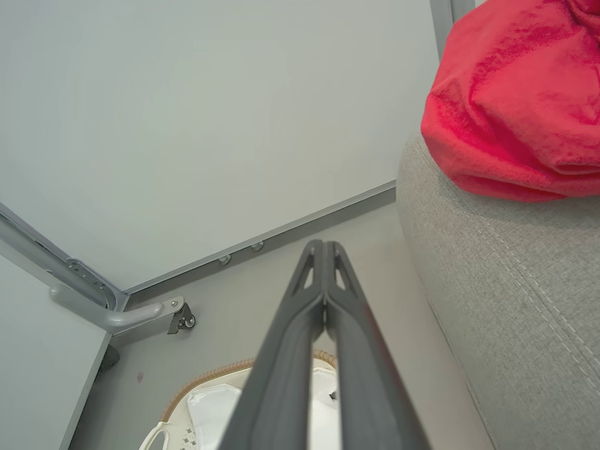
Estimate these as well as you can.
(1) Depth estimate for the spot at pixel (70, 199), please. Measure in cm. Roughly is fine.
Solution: 69
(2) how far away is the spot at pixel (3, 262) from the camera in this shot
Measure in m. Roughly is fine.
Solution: 0.61
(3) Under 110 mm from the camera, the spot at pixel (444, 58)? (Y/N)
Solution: N
